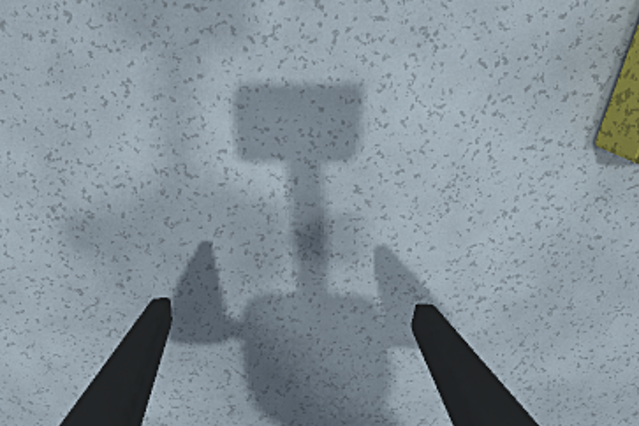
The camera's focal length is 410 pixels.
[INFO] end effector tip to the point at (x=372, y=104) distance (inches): 3.6
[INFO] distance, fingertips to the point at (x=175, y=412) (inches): 6.4
